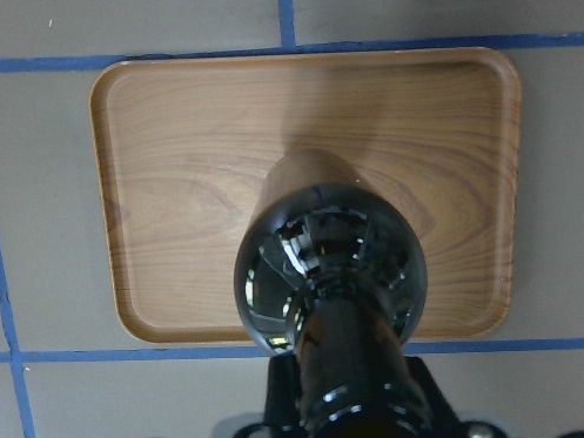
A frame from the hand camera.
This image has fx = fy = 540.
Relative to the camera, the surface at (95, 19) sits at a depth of 38.8 centimeters.
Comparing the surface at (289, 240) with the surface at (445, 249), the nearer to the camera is the surface at (289, 240).
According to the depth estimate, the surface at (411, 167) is 40.6 centimeters from the camera.
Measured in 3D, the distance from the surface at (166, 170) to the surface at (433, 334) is 24.8 centimeters.
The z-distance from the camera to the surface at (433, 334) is 44.2 centimeters.
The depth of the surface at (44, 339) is 46.4 centimeters.
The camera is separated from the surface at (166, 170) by 41.6 centimeters.
